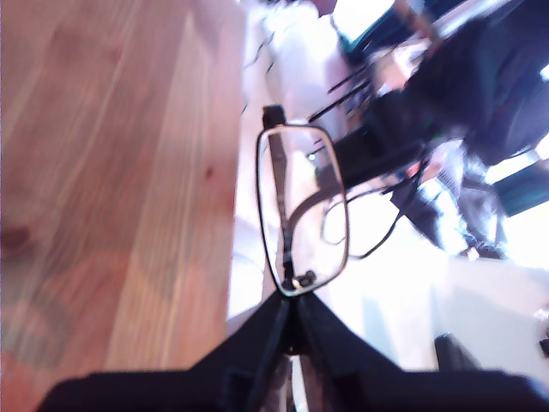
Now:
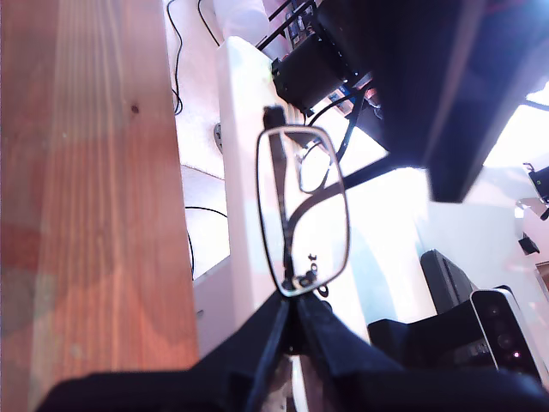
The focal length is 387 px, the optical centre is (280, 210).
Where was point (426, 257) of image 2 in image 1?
[441, 341]
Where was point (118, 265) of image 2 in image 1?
[177, 294]
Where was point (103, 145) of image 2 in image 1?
[182, 199]
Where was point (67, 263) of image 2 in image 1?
[143, 285]
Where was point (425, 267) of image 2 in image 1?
[439, 350]
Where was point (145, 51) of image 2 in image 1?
[223, 129]
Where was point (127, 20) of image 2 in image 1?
[214, 104]
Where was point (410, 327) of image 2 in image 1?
hidden
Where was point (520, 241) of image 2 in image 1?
[541, 342]
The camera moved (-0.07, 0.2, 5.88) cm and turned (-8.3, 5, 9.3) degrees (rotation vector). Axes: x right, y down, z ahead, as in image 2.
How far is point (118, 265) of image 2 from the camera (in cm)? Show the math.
Same point in image 1: (177, 294)
Lens distortion: small
With the camera's turn undone = (177, 294) rotated by (8.3, -5, -9.3) degrees = (154, 256)
Parallax in x = 154 − 118 = 36 px
Pixels from centre = 154 − 280 = -126 px
Depth = (focal length × move right − pixels from centre × move ahead) ÷ parallax = (387 × (-0.07) − (-126) × 5.88) ÷ 36 = (-27.09 − (-740.88)) ÷ 36 = 713.79 ÷ 36 = 19.8 cm
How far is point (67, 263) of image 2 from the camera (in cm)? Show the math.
Same point in image 1: (143, 285)
Lens distortion: small
With the camera's turn undone = (143, 285) rotated by (8.3, -5, -9.3) degrees = (117, 254)
Parallax in x = 117 − 67 = 50 px
Pixels from centre = 117 − 280 = -163 px
Depth = (focal length × move right − pixels from centre × move ahead) ÷ parallax = (387 × (-0.07) − (-163) × 5.88) ÷ 50 = (-27.09 − (-958.44)) ÷ 50 = 931.35 ÷ 50 = 18.6 cm
